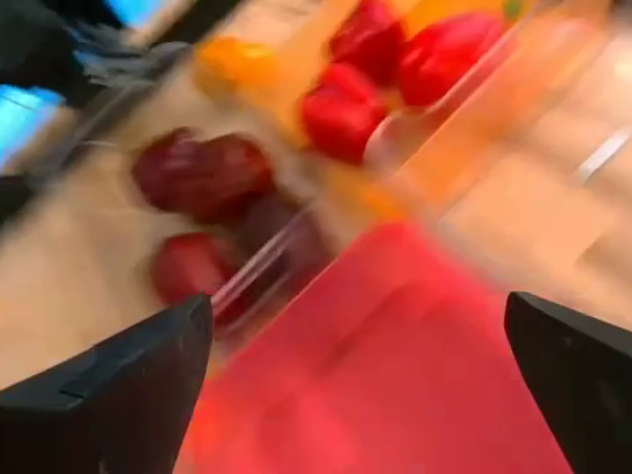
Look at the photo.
Estimate how far from the lens point <427, 196> is. (in centimeters) Leave out the unit.
29.7
Estimate how far from the lens point <11, 445> is. (in centimeters) Leave out the unit.
4.7
Estimate how far from the lens point <83, 250> is. (in centimeters) Leave out the unit.
47.7
Estimate how far from the lens point <425, 141> is. (in centimeters) Leave out the unit.
25.6
Estimate how far from the lens point <475, 302> is. (in centimeters) Leave out the unit.
25.7
